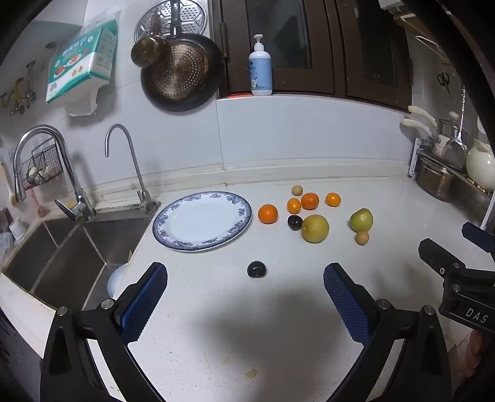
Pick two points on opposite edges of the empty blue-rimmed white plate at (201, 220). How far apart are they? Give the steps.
Actual span ≈ 21.4 cm
Edge pixels: (153, 234), (251, 208)
Span in pixels = √((251 - 153)² + (234 - 208)²) = 101 px
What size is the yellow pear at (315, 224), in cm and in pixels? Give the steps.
Actual span ≈ 5.0 cm
Edge pixels: (315, 214), (315, 243)
Span in pixels = 243 - 214 = 29 px
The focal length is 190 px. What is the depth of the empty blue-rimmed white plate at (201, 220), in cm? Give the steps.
Distance from the camera = focal length · actual span / span in pixels = 190 · 21.4 / 101 = 40.3 cm
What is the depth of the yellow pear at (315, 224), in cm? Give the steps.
Distance from the camera = focal length · actual span / span in pixels = 190 · 5.0 / 29 = 32.8 cm
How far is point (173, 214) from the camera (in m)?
0.426
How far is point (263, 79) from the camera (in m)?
0.414
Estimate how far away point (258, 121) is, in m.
0.470
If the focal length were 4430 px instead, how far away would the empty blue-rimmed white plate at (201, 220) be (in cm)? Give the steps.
Distance from the camera = focal length · actual span / span in pixels = 4430 · 21.4 / 101 = 938.6 cm
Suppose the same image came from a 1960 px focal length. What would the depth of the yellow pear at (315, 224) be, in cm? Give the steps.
Distance from the camera = focal length · actual span / span in pixels = 1960 · 5.0 / 29 = 337.9 cm
